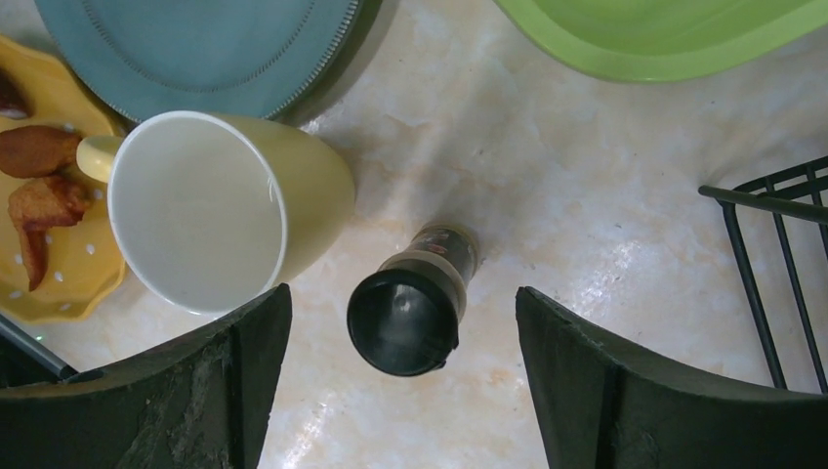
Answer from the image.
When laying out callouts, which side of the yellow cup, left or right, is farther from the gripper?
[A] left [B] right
A
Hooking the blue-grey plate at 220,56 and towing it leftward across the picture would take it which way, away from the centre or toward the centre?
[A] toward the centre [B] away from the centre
B
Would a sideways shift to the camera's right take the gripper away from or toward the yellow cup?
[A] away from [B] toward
A
